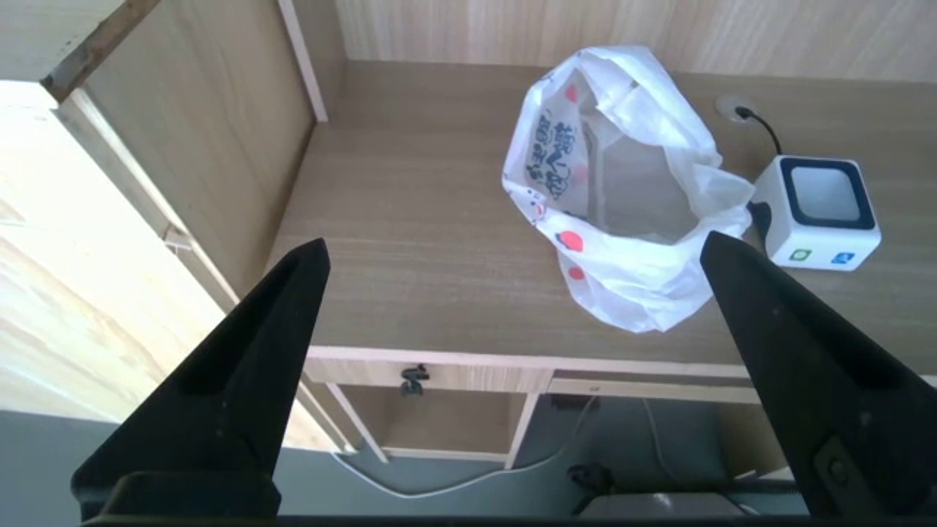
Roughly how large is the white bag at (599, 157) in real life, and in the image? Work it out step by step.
True size ≈ 27.2 cm
Edge pixels: (540, 79), (706, 299)
Size in the image = √((706 - 540)² + (299 - 79)²) = 276 px
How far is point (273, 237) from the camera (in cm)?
57.7
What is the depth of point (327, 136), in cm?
63.8
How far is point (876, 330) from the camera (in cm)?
50.0
